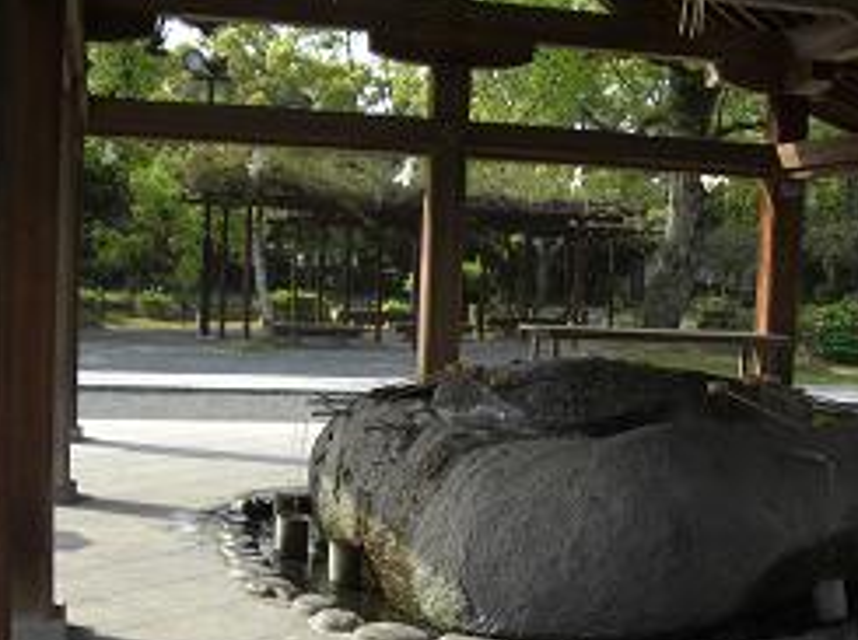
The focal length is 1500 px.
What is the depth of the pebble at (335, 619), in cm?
652.1
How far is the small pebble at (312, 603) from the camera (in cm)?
681.6
